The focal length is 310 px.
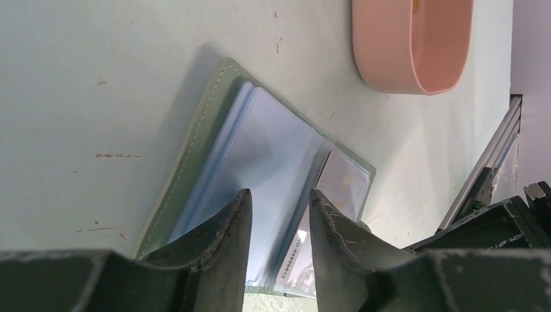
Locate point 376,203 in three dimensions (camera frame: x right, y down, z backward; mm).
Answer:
(87, 40, -258)

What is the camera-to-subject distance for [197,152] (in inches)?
5.50

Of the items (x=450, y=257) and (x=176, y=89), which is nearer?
(x=450, y=257)

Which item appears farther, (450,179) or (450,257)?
(450,179)

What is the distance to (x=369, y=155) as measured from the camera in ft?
0.784

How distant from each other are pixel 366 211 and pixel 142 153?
18.4 cm

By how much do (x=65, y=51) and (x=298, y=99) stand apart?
0.113 metres

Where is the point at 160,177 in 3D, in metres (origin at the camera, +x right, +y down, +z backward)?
(-0.049, 0.009, -0.130)

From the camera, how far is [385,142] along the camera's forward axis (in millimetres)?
253

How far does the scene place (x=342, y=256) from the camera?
0.068 metres

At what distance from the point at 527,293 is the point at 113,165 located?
0.407 ft

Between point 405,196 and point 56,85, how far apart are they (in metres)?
0.283

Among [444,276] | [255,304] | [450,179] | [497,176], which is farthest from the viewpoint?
[497,176]

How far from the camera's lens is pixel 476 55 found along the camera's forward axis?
37.5 cm

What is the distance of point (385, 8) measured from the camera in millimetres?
178

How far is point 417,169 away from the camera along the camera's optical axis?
0.304 m

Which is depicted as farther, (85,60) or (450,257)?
(85,60)

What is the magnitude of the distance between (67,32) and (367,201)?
21.9 cm

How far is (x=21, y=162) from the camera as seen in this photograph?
0.326 ft

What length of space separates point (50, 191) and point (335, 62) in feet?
0.536

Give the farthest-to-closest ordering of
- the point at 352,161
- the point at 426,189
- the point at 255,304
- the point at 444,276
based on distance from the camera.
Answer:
the point at 426,189
the point at 352,161
the point at 255,304
the point at 444,276

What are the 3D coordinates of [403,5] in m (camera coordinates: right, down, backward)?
(0.073, -0.085, -0.172)

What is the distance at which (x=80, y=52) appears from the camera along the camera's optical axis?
0.346 ft
